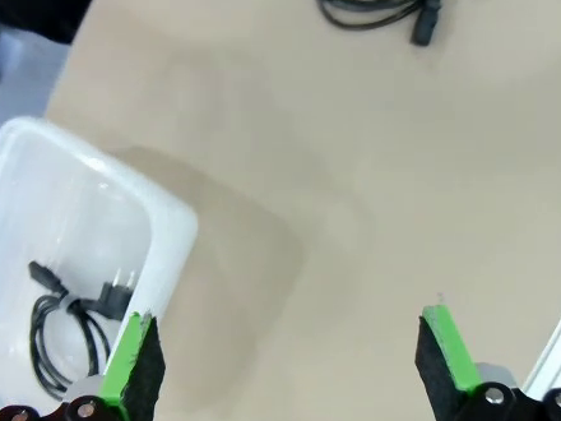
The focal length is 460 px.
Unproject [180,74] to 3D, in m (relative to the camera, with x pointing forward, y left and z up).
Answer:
(0.453, 0.103, 0.139)

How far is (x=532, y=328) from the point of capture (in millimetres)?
380

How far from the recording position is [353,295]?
1.375 feet

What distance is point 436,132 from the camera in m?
0.40

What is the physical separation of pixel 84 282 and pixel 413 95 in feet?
1.29

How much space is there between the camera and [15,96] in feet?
5.16

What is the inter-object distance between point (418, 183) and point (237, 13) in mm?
244

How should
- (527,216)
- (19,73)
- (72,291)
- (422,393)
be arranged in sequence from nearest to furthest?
(527,216), (422,393), (72,291), (19,73)

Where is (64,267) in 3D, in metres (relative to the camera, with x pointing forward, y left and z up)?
(0.485, 0.246, -0.065)

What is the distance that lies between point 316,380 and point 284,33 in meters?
0.34

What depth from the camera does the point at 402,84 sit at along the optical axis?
1.318 feet

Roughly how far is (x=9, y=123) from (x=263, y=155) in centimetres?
24.1

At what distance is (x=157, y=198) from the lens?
1.132ft

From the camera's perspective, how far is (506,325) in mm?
386

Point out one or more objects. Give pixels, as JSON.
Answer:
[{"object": "clear plastic bin", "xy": [102, 160]}]

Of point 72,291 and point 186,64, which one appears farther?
point 72,291

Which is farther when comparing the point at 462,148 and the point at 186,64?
the point at 186,64

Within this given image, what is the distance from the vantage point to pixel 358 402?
16.59 inches
